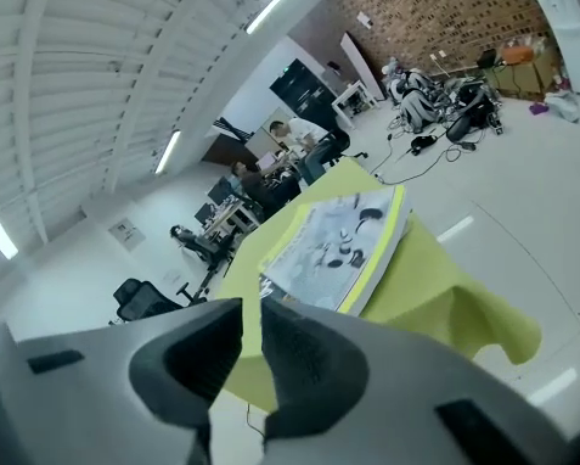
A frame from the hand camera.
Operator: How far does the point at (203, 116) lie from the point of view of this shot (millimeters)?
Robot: 3505 mm.
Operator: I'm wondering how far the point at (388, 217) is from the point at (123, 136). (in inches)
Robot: 134.9 in.
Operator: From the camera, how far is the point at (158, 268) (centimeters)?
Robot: 288.8 cm.
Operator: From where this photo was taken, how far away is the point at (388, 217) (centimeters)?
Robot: 22.3 cm.
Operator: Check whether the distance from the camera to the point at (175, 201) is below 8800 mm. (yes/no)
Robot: Yes.
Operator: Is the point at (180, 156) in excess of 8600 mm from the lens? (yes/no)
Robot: No.
